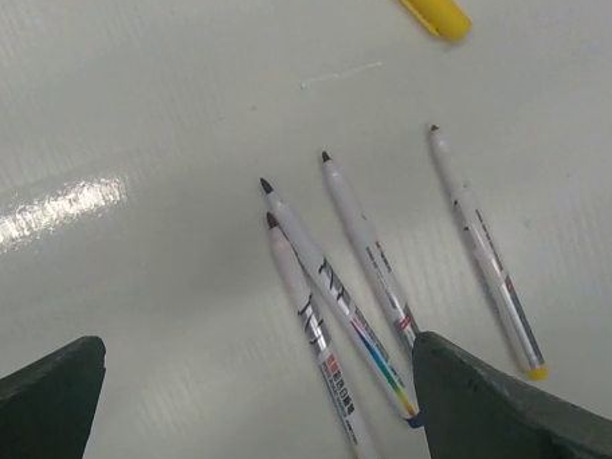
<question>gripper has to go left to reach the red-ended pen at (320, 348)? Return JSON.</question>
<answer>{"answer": false}</answer>
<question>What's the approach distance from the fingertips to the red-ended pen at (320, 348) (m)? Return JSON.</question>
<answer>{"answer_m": 0.047}</answer>
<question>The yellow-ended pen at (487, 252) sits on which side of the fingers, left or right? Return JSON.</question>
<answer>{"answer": "right"}</answer>
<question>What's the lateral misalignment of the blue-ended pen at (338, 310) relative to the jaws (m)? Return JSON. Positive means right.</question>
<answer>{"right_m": 0.032}</answer>
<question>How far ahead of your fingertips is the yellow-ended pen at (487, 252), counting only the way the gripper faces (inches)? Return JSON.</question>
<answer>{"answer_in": 3.0}</answer>
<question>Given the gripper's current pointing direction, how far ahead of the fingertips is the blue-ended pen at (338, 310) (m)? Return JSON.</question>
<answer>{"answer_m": 0.057}</answer>
